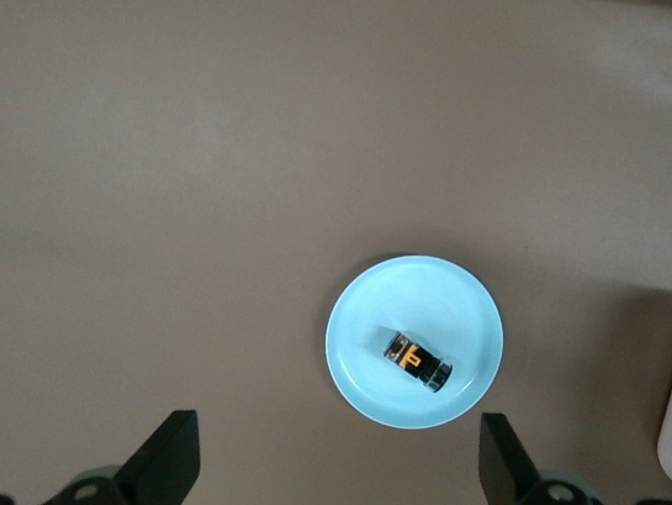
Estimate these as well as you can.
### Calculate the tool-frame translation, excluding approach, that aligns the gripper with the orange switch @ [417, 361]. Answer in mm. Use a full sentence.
Aligning the claw with the orange switch @ [417, 361] in the gripper frame takes 59mm to the right and 68mm down.

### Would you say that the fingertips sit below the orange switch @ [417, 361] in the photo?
Yes.

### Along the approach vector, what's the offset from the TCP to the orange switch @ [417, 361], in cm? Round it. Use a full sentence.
Along the gripper's pointing direction, the orange switch @ [417, 361] lies ahead of the fingertips by 31cm.

